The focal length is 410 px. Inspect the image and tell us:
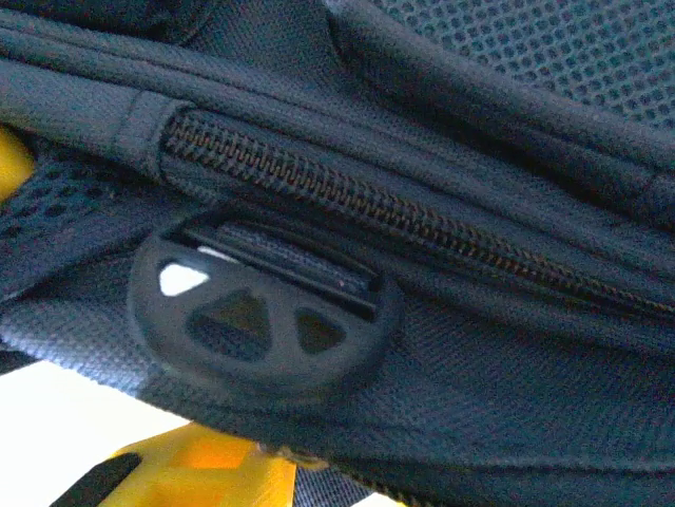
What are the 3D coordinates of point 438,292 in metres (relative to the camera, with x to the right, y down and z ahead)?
(0.018, 0.007, 0.076)

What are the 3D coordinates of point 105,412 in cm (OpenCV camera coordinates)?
(-9.5, 6.4, 16.6)

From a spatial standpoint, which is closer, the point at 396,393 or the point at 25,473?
the point at 396,393

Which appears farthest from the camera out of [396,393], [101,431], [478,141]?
[101,431]

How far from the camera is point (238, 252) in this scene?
67mm

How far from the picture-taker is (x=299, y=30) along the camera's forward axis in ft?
0.30

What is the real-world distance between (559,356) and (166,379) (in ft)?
0.22

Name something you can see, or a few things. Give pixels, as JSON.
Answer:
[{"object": "round strap buckle", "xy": [258, 318]}, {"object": "zipper", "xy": [401, 222]}]

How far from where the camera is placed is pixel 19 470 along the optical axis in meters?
0.17

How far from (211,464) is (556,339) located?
0.220 feet

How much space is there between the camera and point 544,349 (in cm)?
7.5

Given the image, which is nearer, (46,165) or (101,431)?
(46,165)

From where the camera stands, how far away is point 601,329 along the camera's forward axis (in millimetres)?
77

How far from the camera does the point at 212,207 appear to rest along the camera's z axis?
7.2 centimetres

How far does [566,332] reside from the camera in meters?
0.08

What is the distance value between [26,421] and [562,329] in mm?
204

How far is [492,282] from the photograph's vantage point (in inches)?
2.99
